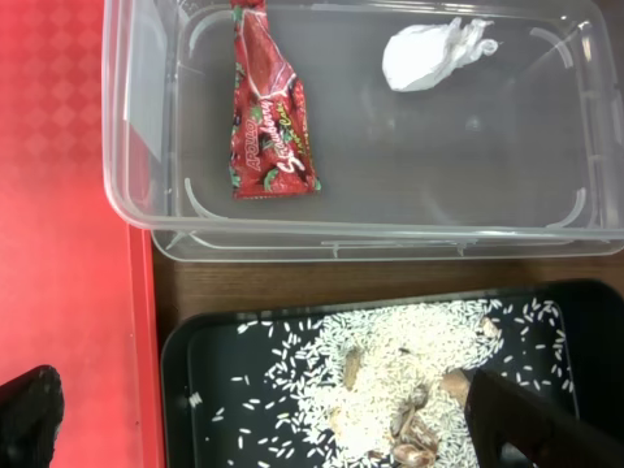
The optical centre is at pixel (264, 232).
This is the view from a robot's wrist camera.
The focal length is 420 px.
Question: Determine the 3D coordinates of the white tissue in the camera frame, defined as x right, y forward, z up, and express them in m.
Answer: [0.105, 0.260, 0.112]

Question: x, y, z in m of the red wrapper relative to the camera (x right, y forward, z up)?
Answer: [0.003, 0.267, 0.073]

